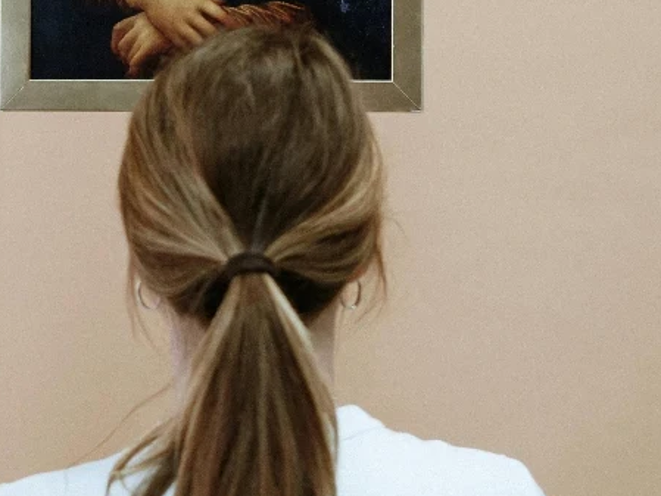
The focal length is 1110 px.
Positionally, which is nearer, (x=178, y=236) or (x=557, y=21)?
(x=178, y=236)

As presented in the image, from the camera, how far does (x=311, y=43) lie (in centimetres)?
89

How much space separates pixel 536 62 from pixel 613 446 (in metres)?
0.59

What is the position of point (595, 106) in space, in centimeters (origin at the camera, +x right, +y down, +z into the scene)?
(39, -21, 170)

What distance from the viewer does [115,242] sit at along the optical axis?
1613 millimetres

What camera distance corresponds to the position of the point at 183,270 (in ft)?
2.71

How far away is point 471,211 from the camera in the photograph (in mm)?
1682

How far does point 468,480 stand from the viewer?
89 cm

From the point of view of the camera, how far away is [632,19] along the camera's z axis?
1.71 meters

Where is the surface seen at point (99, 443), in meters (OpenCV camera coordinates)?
(-0.34, 0.29, 1.61)

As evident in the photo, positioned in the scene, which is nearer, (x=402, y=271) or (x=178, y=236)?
(x=178, y=236)

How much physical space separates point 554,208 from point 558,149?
3.5 inches

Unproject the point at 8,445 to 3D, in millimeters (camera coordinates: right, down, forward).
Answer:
(-477, 293, 1600)

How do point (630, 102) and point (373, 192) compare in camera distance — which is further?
point (630, 102)

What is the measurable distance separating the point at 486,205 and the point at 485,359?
0.76 ft

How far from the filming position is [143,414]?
1642mm

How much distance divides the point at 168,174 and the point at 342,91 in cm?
15

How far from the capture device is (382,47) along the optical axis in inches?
65.5

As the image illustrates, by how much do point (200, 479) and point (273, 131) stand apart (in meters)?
0.26

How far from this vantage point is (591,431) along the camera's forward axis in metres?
1.70

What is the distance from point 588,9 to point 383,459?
1032 millimetres
